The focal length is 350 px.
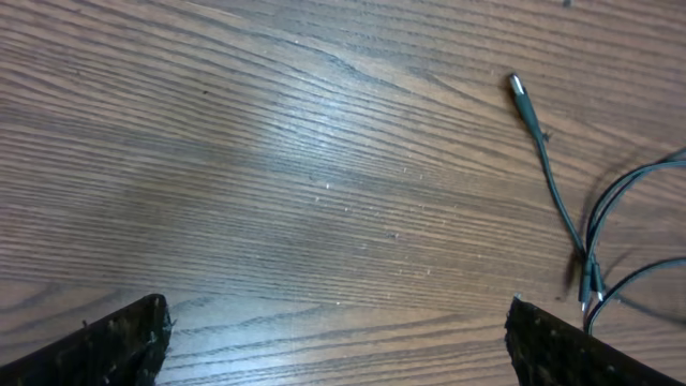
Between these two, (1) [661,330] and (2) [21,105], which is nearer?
(2) [21,105]

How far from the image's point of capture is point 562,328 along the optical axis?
0.075m

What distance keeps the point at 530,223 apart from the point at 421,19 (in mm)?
170

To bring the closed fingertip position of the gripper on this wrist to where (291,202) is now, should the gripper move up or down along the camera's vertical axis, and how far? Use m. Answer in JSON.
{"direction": "up", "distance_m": 0.028}

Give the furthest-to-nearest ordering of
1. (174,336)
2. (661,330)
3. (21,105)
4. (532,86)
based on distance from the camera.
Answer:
1. (661,330)
2. (532,86)
3. (174,336)
4. (21,105)

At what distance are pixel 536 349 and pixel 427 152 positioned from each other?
0.548ft

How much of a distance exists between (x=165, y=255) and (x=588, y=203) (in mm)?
313

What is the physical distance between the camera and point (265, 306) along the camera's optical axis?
0.222 m

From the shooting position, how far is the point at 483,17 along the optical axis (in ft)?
0.760

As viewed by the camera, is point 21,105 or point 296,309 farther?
point 296,309

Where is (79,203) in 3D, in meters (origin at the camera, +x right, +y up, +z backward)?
(-0.143, -0.005, -0.187)

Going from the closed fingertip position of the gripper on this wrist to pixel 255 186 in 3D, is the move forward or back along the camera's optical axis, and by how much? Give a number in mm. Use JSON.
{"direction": "forward", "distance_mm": 114}

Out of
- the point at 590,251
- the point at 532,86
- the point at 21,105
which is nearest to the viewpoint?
the point at 21,105

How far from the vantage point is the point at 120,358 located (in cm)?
7.5

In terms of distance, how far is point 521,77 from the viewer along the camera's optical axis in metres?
0.246

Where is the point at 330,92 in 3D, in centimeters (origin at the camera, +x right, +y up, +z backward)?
(-0.8, 6.2, -21.3)

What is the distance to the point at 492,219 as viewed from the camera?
0.844 feet

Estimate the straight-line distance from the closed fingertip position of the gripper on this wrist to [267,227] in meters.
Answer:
0.129

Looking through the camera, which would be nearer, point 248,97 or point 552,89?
point 248,97

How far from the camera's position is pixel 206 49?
0.629 ft

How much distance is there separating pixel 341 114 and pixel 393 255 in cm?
10.2

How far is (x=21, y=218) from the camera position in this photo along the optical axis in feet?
0.595

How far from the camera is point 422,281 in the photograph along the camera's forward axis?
250 mm

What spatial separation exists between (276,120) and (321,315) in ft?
0.427

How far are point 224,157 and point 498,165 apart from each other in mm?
188

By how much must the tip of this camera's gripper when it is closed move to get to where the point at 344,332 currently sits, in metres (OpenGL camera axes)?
(0.001, -0.062, -0.145)

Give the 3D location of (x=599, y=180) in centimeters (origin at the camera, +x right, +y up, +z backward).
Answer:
(20.6, 1.0, -27.9)
